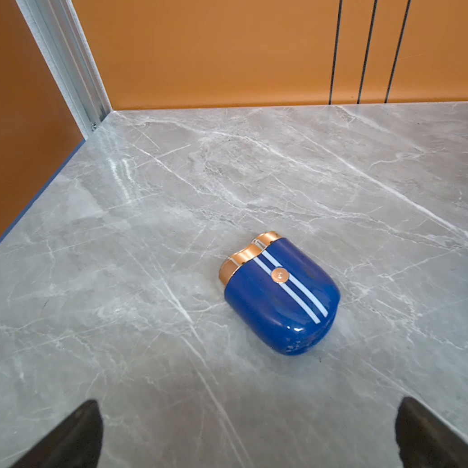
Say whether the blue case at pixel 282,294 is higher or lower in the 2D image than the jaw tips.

The blue case at pixel 282,294 is higher in the 2D image.

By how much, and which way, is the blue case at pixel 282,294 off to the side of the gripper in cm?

Roughly 1.7 cm to the right.

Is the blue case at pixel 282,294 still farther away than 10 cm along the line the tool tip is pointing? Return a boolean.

False

